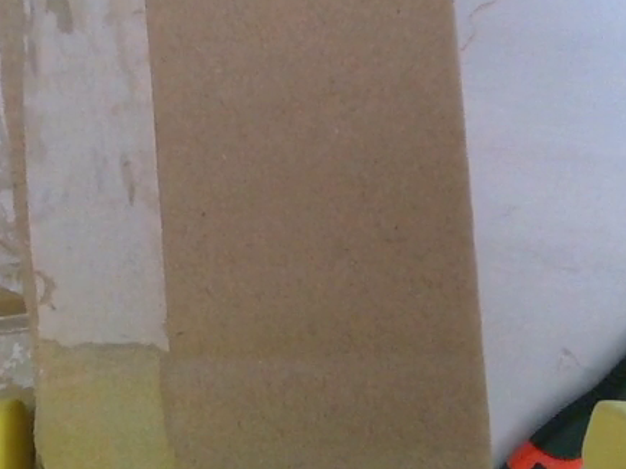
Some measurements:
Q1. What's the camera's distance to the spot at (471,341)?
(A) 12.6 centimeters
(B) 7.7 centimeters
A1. B

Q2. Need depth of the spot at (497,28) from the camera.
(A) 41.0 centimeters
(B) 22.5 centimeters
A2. B

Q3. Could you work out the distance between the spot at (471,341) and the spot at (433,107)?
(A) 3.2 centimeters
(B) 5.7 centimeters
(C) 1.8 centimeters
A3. A

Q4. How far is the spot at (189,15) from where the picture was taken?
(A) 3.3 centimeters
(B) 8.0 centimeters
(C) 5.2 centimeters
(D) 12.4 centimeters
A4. B

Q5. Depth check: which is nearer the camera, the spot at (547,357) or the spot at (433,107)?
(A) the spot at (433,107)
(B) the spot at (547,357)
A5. A

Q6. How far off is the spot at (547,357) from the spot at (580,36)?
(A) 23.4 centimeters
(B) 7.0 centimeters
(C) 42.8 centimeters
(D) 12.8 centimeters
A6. D

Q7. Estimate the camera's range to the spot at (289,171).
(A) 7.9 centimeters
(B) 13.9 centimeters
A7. A

